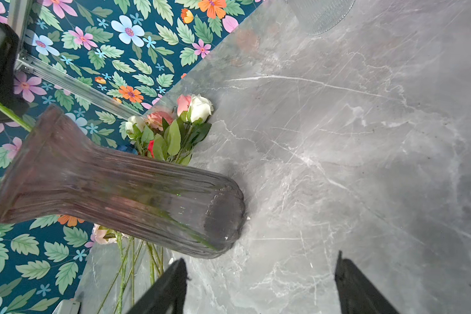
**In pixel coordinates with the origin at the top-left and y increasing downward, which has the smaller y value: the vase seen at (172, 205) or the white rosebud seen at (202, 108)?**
the white rosebud

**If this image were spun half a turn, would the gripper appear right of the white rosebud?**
no

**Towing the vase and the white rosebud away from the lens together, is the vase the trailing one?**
yes

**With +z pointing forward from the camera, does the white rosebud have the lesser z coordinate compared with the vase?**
no

